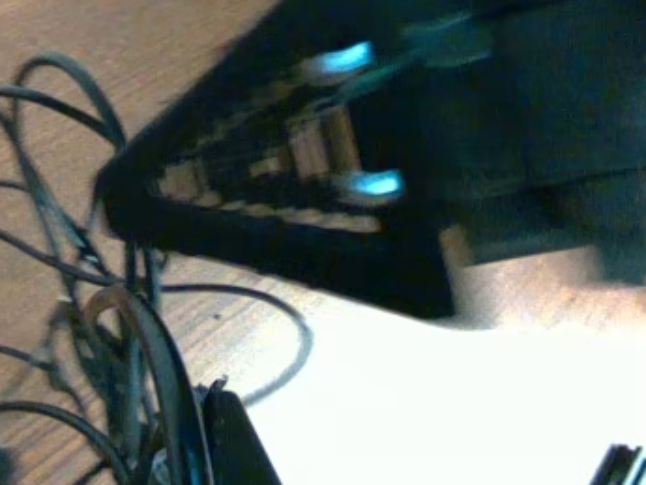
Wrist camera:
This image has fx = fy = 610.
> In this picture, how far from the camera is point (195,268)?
Roughly 42.7 centimeters.
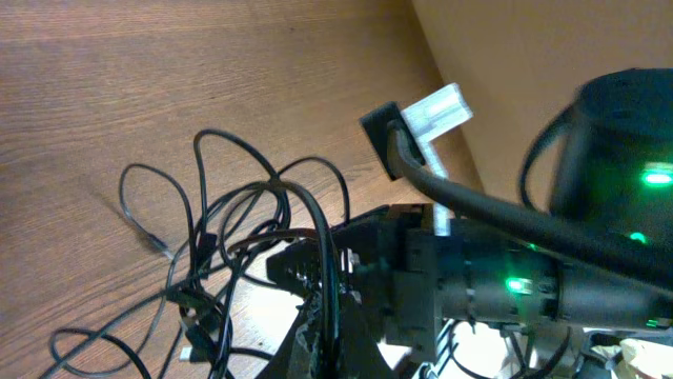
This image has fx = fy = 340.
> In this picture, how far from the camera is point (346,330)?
Roughly 7.2 centimeters.
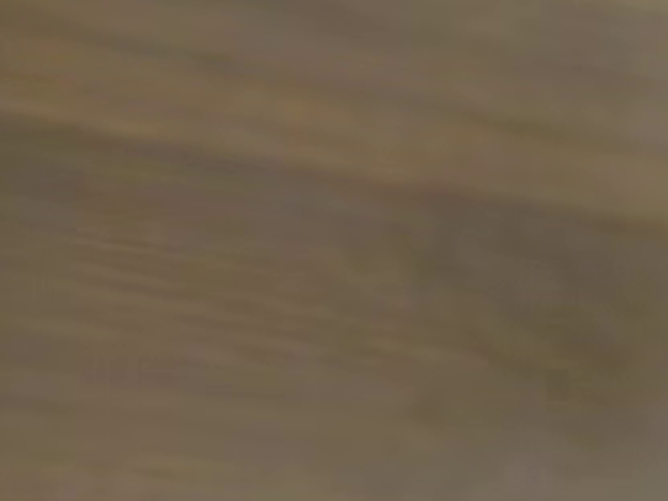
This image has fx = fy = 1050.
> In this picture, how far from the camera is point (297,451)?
Roughly 48.3 centimeters.
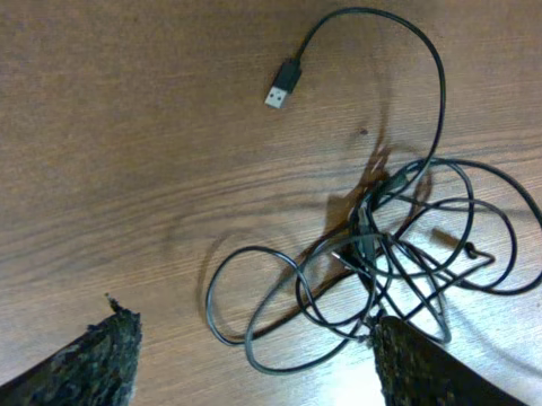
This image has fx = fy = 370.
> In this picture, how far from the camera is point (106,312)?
Roughly 23.6 centimeters.
